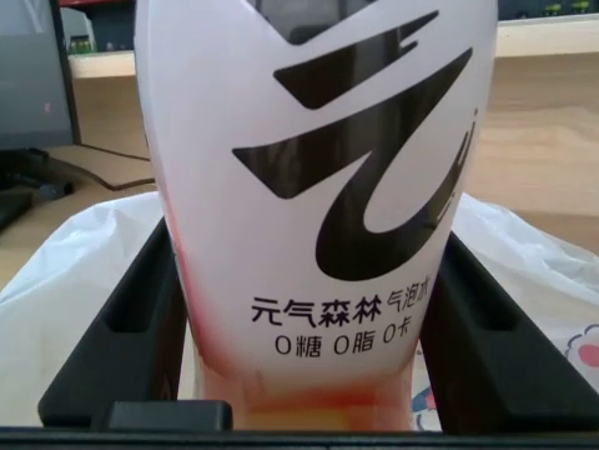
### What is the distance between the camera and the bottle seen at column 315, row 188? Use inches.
Its depth is about 2.4 in.

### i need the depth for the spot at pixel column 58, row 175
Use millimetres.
It's about 558 mm away.

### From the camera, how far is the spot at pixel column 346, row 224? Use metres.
0.066 m from the camera.

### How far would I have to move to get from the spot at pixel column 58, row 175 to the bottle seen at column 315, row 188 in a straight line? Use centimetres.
It comes to 60.9 cm.

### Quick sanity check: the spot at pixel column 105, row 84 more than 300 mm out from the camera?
yes

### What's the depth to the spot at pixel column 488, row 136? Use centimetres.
Depth: 41.1 cm.

